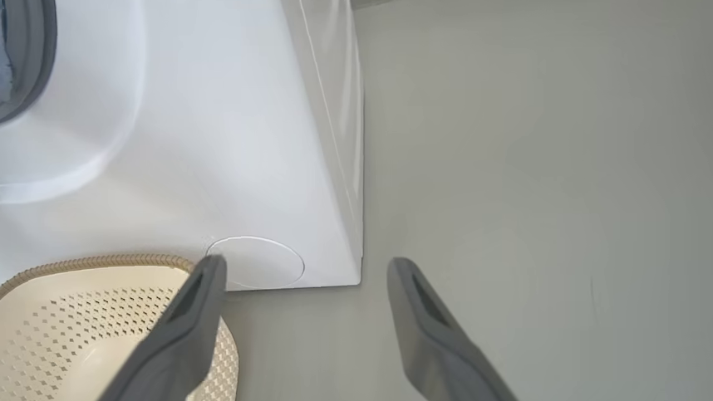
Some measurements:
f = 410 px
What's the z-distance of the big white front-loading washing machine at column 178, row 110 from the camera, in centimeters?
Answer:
about 27.0 centimeters
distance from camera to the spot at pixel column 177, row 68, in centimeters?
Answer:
about 24.5 centimeters
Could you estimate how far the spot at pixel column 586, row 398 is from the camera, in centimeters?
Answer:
about 37.2 centimeters
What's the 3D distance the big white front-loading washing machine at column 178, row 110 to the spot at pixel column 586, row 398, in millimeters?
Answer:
about 408 millimeters
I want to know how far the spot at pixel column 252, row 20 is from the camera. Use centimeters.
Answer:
about 22.5 centimeters
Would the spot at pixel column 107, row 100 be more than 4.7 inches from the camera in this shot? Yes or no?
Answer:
yes
